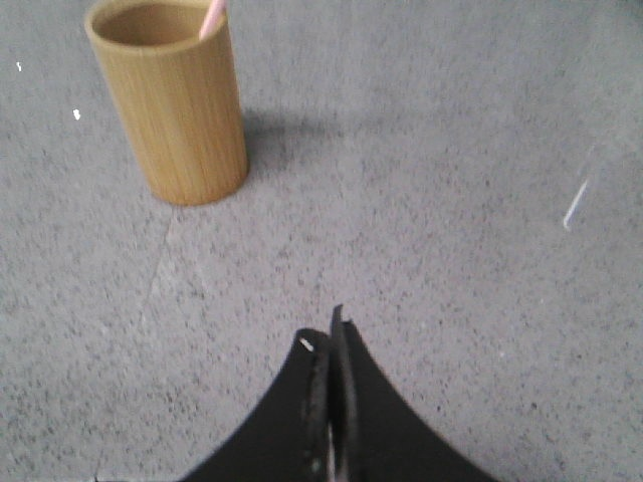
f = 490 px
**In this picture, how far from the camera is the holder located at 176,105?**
I'd say 297 mm.

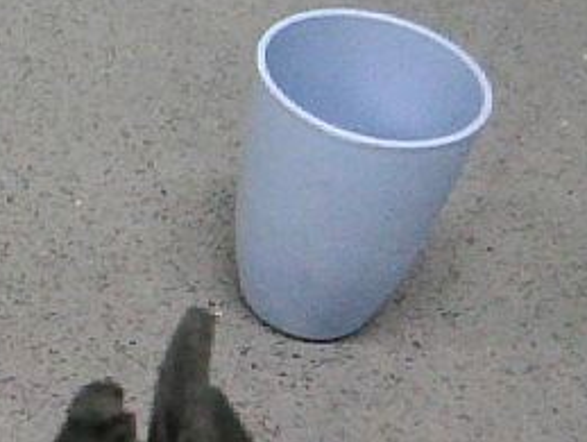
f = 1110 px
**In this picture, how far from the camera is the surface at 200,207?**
I'd say 466 mm.

